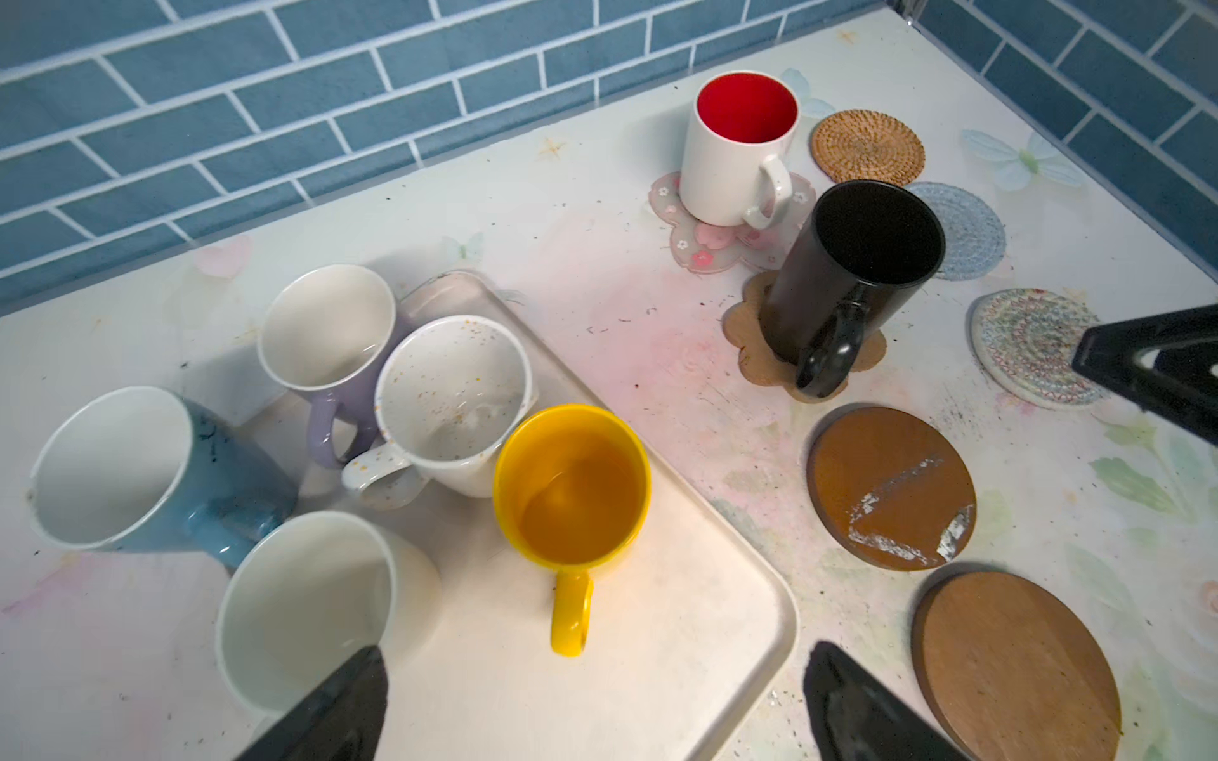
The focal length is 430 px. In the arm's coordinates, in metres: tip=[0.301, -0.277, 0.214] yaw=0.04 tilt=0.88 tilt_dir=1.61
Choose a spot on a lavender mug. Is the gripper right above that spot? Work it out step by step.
Lavender mug: pixel (325, 328)
Going straight down, the gripper lands at: (595, 620)
Offset right in the picture: about -0.202 m
Offset up in the picture: about 0.187 m
Picture right, in the arm's axes = (cos(yaw), sin(yaw)) = (cos(0.04), sin(0.04)) = (0.999, 0.040)
Picture up, in the arm's axes = (-sin(yaw), cos(yaw)) = (-0.040, 0.999)
Move = offset right * picture right + offset up * picture up = -0.202 * (0.999, 0.040) + 0.187 * (-0.040, 0.999) = (-0.209, 0.179) m
Target = tip + move = (0.301, -0.277) + (-0.209, 0.179) = (0.092, -0.098) m
Length of the move = sqrt((-0.209)^2 + 0.179^2) = 0.275 m
Lined up (within 0.02 m)? 0.275 >= 0.02, so no
